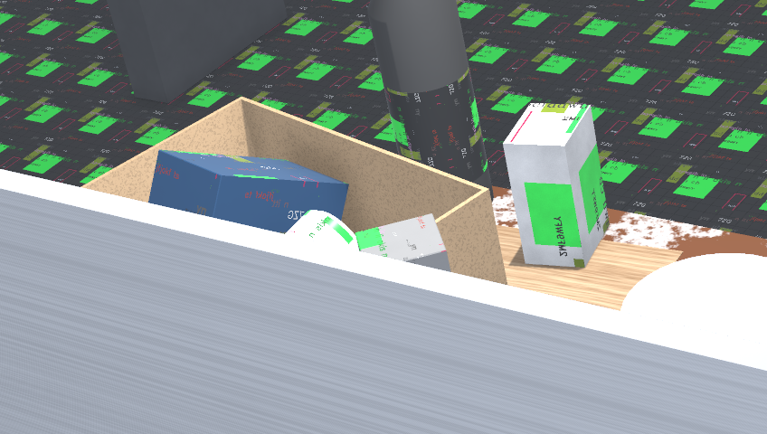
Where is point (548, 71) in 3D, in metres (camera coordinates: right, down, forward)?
(0.364, -0.320, 4.290)

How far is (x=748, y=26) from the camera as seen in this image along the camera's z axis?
4.289 m

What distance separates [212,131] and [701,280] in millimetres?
556

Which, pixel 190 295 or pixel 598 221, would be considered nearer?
pixel 190 295

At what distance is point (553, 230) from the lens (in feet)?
6.133

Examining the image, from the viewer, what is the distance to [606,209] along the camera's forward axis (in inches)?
75.83

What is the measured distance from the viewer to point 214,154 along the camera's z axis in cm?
197.6

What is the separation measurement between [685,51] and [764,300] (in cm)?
253.4

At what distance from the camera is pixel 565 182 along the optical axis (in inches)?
72.15

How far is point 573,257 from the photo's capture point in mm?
1877

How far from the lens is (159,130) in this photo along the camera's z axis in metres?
4.415

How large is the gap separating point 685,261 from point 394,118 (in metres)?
0.336

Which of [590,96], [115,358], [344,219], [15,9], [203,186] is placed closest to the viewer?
[115,358]

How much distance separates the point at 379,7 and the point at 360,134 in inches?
91.15

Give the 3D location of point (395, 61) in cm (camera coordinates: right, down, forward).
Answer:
(1.2, -15.2, 191.2)

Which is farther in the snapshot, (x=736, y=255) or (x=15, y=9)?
(x=15, y=9)

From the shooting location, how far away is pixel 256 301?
1202 millimetres

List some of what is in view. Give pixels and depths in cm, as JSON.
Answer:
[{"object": "plate", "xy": [707, 295], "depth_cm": 179.3}]
